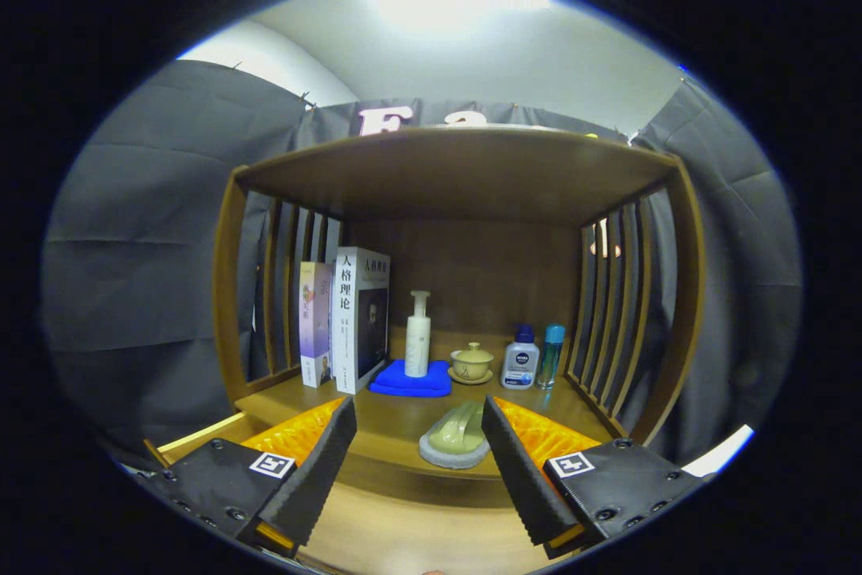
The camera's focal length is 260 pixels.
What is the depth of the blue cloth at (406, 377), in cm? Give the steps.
Actual span ≈ 12.7 cm
Opposite edges: (376, 377), (450, 379)
Apparent span = √((450 - 376)² + (379 - 377)²) = 74 px
Distance = focal length · actual span / apparent span = 260 · 12.7 / 74 = 44.6 cm
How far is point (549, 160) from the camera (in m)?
0.228
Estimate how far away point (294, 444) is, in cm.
8.3
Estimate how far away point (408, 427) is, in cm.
30.9
